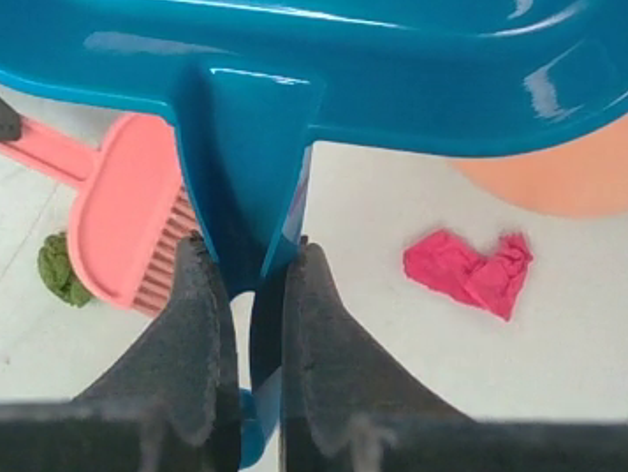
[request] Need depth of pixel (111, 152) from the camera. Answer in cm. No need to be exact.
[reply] 38 cm.
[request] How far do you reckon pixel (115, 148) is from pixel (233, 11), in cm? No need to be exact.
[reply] 28 cm.
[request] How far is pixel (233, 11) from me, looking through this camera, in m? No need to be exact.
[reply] 0.12 m.
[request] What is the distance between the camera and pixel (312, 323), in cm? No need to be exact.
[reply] 10 cm.
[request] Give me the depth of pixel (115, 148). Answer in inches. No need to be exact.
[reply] 15 in.
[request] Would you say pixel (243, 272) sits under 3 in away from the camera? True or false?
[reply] False.
